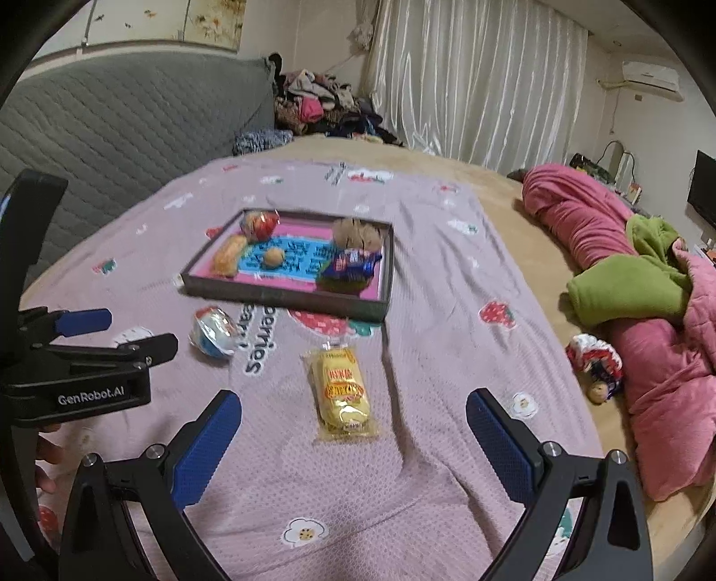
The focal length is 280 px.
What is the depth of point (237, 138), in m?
1.090
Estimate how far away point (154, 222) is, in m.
0.493
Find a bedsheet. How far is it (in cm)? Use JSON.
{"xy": [416, 503], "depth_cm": 18.7}
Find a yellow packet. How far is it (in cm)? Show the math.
Location: (334, 372)
Edge pixels: (316, 397), (365, 389)
Size in the image = √((365 - 316)² + (397 - 389)²) = 50 px
True size ≈ 4.6 cm
Depth = focal length × true size / size in the image = 280 × 4.6 / 50 = 25.8 cm
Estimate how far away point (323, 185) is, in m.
0.681
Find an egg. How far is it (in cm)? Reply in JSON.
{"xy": [274, 257], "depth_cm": 39.8}
